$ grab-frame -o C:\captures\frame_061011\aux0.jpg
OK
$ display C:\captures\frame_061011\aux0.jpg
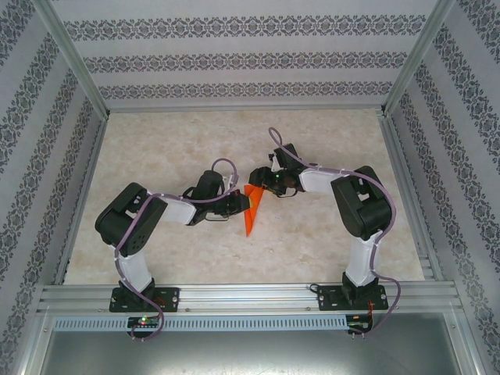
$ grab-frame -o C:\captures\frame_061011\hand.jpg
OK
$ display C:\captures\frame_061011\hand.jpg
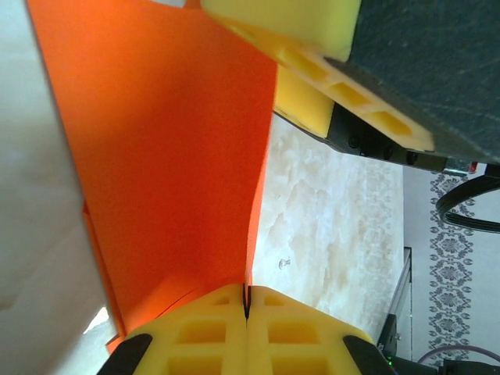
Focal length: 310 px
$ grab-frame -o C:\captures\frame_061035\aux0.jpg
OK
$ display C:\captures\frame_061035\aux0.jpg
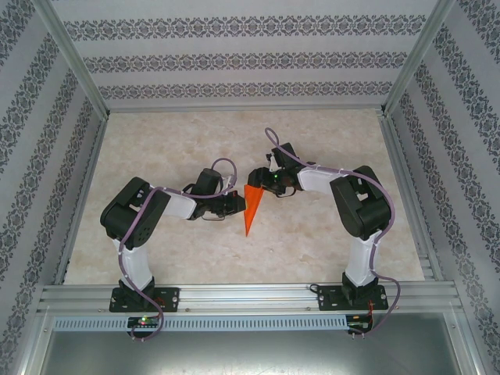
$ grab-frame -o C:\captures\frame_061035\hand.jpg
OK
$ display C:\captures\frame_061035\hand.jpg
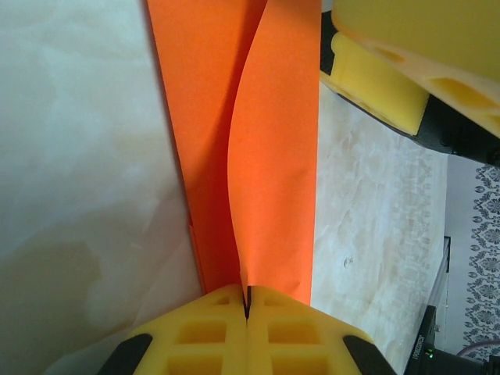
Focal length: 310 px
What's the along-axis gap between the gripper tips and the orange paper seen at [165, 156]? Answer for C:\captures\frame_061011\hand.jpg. 1.3 in.
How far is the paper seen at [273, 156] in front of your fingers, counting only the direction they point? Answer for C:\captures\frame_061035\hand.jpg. 1.0 in.
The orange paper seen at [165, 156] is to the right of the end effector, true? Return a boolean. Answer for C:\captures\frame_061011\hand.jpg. False
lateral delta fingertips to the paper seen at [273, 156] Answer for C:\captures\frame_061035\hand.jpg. Right 0.3 in.
